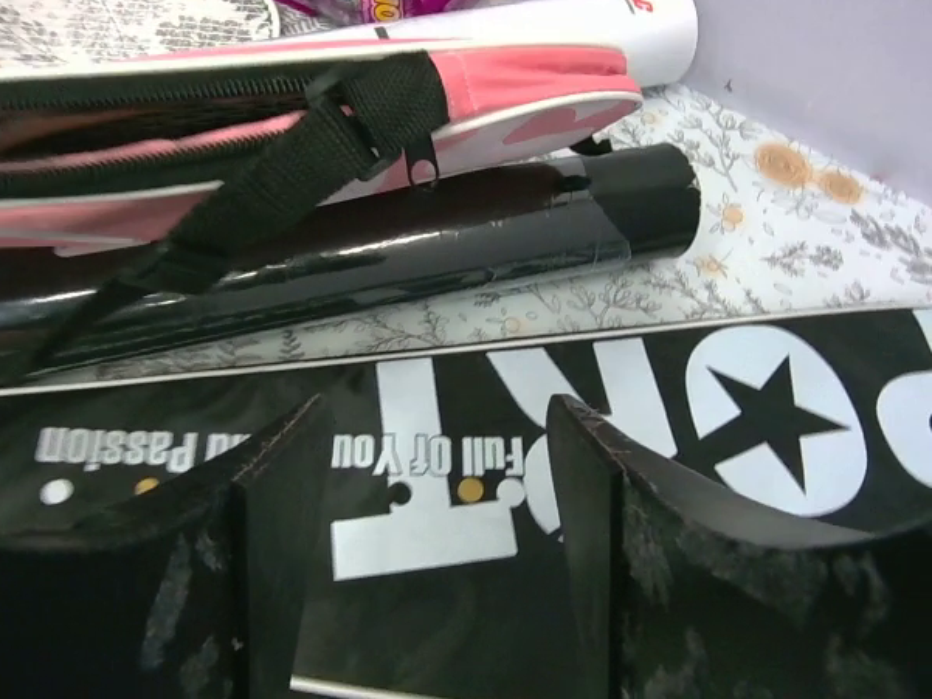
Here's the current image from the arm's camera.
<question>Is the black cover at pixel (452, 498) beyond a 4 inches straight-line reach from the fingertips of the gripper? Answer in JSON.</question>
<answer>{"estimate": true}</answer>
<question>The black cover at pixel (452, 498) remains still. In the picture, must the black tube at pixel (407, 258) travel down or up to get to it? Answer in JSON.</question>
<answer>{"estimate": "down"}</answer>
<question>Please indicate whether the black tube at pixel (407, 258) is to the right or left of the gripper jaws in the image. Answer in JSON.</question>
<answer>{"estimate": "left"}</answer>
